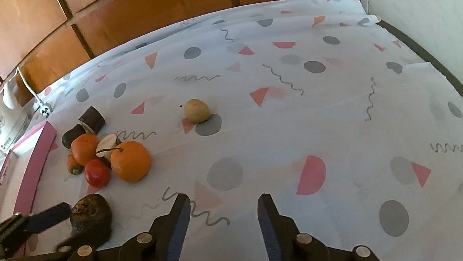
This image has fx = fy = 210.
Prompt: Were the wrist camera rolled upside down about its lens axis, would the chunk at <93, 215> show up to the left or right of the small yellowish fruit at <197, 110>?
Response: Right.

Prompt: Numbering them 1 and 2 from the left in this photo, which gets number 1, the chunk at <93, 215> or the small yellowish fruit at <197, 110>?
Response: The chunk.

